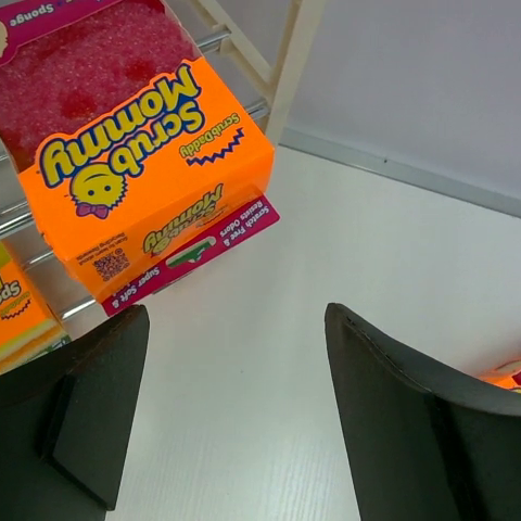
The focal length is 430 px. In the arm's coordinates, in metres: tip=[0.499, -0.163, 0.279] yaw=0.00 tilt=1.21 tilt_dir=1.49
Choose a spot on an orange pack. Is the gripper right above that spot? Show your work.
Orange pack: at (126, 179)
Where the gripper would land: (184, 372)
Error right in the picture ≈ -0.043 m
Error up in the picture ≈ 0.061 m
Picture right, in the arm's axes = (cos(yaw), sin(yaw)) = (cos(0.00), sin(0.00)) = (1.000, 0.000)
Picture up, in the arm's axes = (-sin(yaw), cos(yaw)) = (0.000, 1.000)
Move = error right × picture right + error up × picture up = -0.043 × (1.000, 0.000) + 0.061 × (0.000, 1.000) = (-0.043, 0.061) m
Target = tip + move = (0.499, -0.163) + (-0.043, 0.061) = (0.456, -0.102) m
Length of the move = √((-0.043)² + 0.061²) = 0.075 m
Lined up (within 0.02 m)? 0.075 ≥ 0.02, so no
